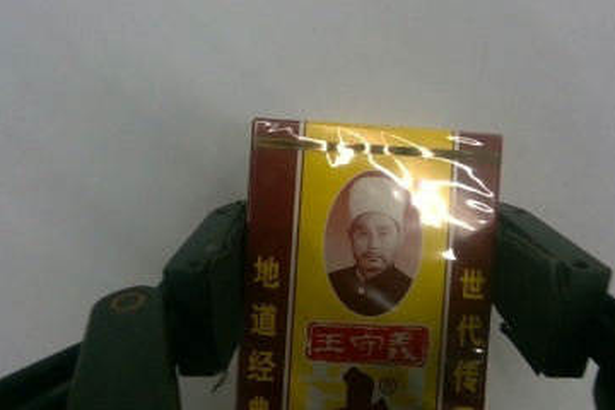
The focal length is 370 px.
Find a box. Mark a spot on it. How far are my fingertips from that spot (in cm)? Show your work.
Where the fingertips would meet: pixel (362, 226), depth ≈ 11.2 cm
Box: pixel (371, 197), depth ≈ 8.0 cm
Ahead = object depth - fingertip depth = 8.0 - 11.2 = -3.2 cm
Right of the fingertips ≈ 0.0 cm
Down from the fingertips ≈ -0.8 cm
Total distance = √(ahead² + right² + down²) = √((-3.2)² + 0.0² + (-0.8)²) = 3.3 cm
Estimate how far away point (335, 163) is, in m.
0.08
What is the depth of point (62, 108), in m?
0.11
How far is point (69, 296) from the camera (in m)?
0.11
